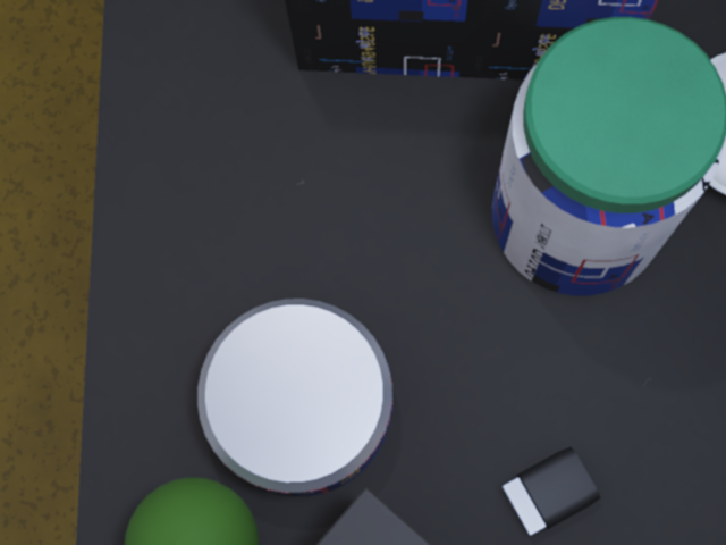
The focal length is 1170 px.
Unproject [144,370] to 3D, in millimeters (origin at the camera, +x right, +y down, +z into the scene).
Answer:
(-102, 46, 545)

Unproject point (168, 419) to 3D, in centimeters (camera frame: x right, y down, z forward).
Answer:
(-9.0, 6.8, 53.9)

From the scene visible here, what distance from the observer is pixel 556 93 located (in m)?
0.434

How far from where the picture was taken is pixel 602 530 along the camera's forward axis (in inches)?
20.48

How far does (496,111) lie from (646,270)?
10.6cm

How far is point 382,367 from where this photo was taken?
1.668 feet

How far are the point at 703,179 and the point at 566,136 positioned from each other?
5.7cm

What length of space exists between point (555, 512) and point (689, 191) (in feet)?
0.525

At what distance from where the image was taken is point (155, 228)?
1.849 ft

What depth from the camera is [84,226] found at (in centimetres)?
138.2

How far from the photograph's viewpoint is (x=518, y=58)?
554 millimetres

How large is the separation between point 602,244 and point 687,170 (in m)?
0.052

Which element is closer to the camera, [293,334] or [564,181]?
[564,181]

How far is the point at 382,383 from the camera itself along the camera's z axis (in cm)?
50.5

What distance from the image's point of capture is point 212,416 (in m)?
0.504

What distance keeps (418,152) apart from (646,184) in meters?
0.167

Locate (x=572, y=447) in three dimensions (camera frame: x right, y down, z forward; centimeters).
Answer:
(9.5, 7.9, 53.0)

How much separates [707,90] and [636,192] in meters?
0.048

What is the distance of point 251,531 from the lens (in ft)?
1.600
